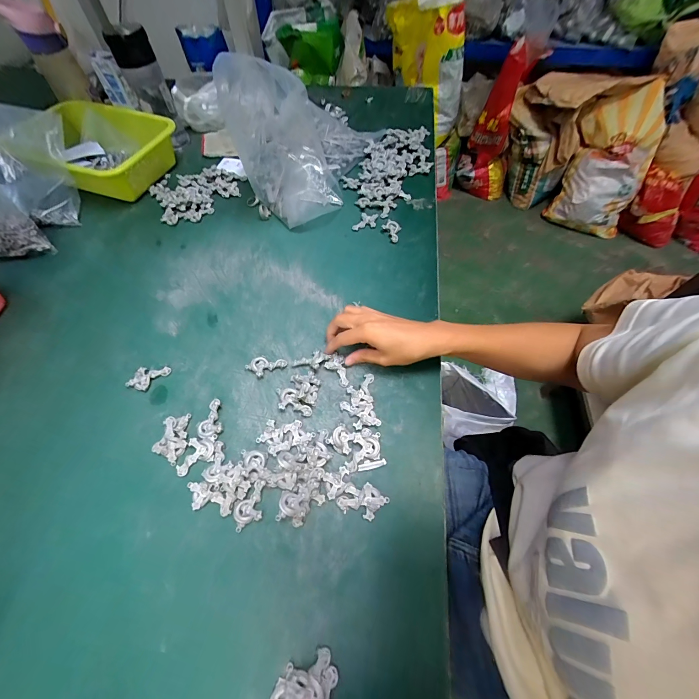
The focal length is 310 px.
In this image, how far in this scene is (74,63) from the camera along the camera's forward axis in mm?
662

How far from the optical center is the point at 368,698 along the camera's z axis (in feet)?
0.823

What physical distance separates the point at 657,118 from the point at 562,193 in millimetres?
398

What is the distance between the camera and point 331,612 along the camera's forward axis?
28.1 centimetres

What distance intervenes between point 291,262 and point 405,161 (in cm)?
31.5

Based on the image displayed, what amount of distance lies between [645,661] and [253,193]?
27.47 inches

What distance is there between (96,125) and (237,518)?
0.833 metres

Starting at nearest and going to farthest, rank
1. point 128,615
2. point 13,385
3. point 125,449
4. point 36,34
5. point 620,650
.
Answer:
1. point 620,650
2. point 128,615
3. point 125,449
4. point 13,385
5. point 36,34

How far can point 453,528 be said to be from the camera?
0.409 metres

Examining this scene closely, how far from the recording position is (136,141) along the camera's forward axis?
2.113ft

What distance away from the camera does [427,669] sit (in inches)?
10.22

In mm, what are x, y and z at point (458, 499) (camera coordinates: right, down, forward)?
(148, 203, 422)

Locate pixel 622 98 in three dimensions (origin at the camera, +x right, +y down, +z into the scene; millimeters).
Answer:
(1213, -1113, 1381)

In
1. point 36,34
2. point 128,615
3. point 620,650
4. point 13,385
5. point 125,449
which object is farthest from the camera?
point 36,34

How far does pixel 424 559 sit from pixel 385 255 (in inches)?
16.06

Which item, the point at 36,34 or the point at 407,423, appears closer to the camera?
the point at 407,423

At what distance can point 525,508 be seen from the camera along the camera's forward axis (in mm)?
339

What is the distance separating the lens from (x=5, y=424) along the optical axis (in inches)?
14.59

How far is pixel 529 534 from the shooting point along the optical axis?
309 mm

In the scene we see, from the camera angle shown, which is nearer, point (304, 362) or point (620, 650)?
point (620, 650)

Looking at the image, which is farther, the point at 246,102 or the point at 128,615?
the point at 246,102

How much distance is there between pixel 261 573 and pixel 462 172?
2.028 metres

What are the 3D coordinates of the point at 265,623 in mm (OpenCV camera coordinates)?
(-75, 246, 279)
